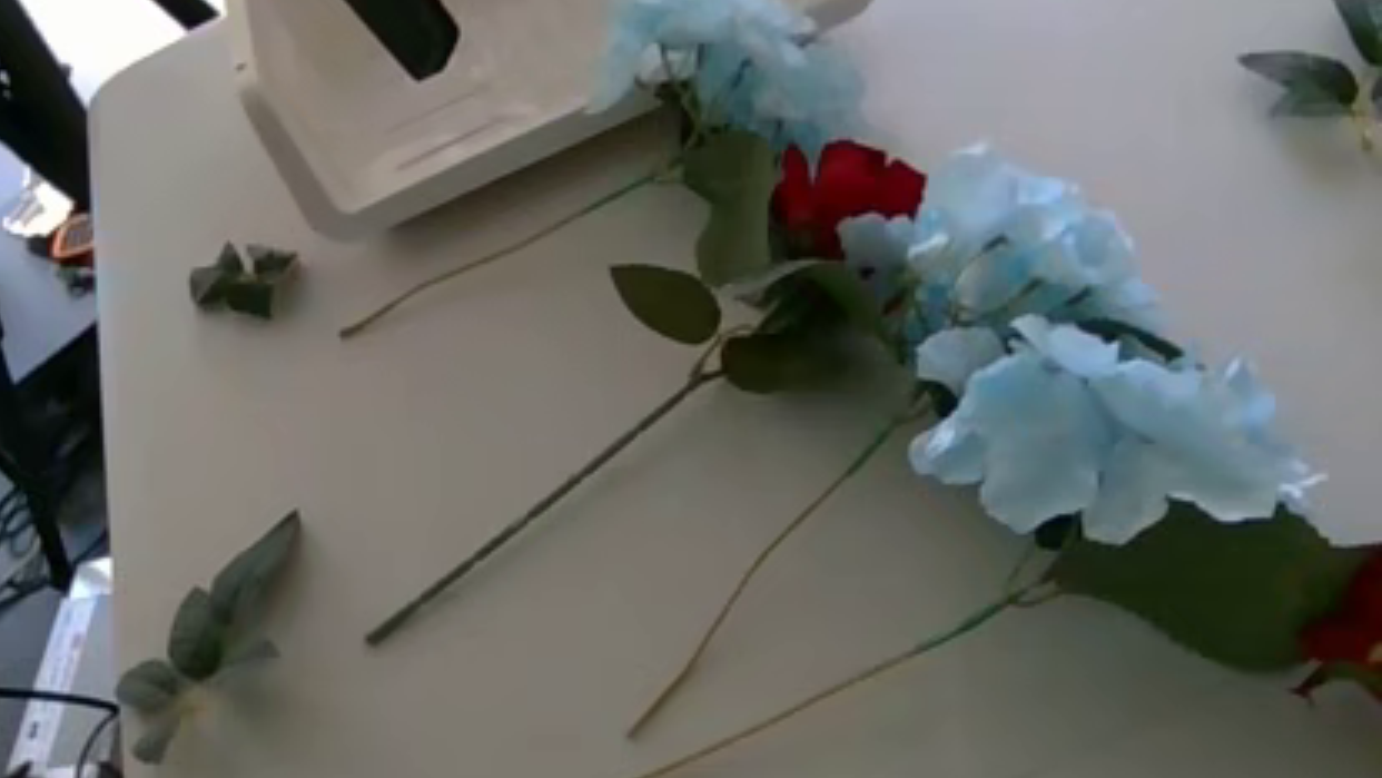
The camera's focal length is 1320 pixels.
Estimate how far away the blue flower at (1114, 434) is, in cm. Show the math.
True span ≈ 10.7 cm
Edge pixels: (950, 415), (1291, 456)
Span in pixels = √((1291 - 950)² + (456 - 415)²) = 343 px
Depth = focal length · true span / span in pixels = 1320 · 10.7 / 343 = 41.2 cm
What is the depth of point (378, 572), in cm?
63.8
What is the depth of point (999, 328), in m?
0.49
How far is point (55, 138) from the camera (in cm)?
118.3
